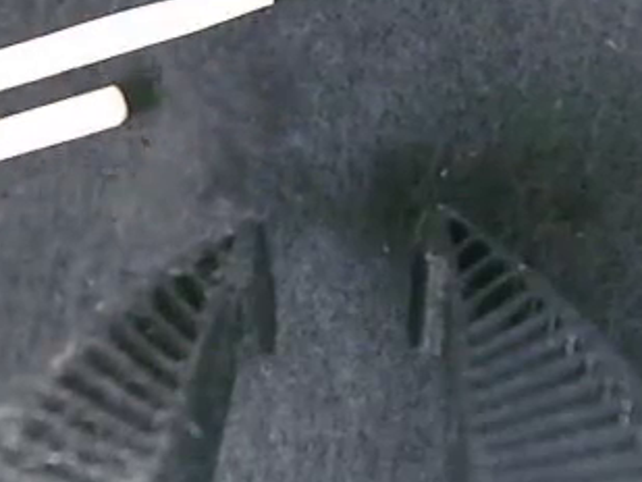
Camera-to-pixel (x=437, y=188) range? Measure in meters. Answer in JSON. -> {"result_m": 0.141}
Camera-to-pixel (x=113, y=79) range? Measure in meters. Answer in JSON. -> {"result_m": 0.144}
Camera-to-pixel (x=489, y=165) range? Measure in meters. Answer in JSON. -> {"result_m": 0.139}
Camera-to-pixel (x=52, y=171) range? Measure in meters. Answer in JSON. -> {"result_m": 0.149}
